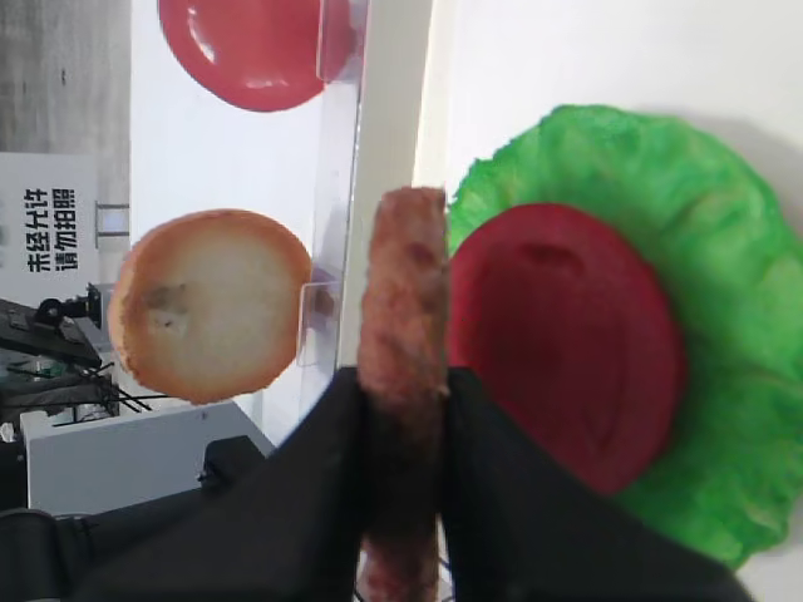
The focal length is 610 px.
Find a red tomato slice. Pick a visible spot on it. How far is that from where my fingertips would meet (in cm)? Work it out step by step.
Where the fingertips would meet: at (402, 407), depth ≈ 12.2 cm
Red tomato slice: at (561, 325), depth ≈ 15.2 cm
Forward = object depth - fingertip depth = 15.2 - 12.2 = 3.0 cm
Right of the fingertips ≈ 3.9 cm
Down from the fingertips ≈ -1.4 cm
Straight-line distance = √(forward² + right² + down²) = √(3.0² + 3.9² + (-1.4)²) = 5.1 cm
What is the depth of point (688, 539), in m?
0.14
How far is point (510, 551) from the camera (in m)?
0.06
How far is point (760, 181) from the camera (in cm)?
12.5
